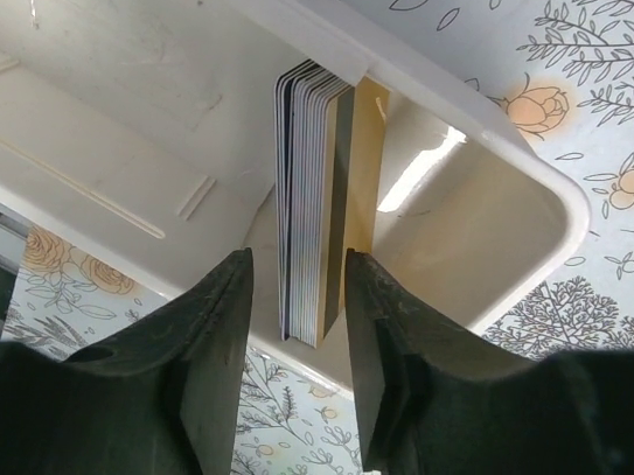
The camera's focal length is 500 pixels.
[request] How far in front of the end effector tip, along its axis, is the white tray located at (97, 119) in meters?
[reply] 0.061 m or so.
[request] Say whether the arm needs to shift left or right to align with the white tray.
[reply] Hmm, left.
